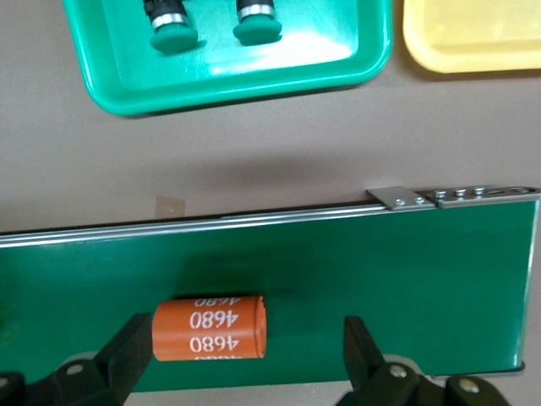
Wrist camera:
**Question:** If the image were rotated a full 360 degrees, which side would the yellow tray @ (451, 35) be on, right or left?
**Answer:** right

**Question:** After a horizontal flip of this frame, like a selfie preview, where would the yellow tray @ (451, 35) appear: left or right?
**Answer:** left

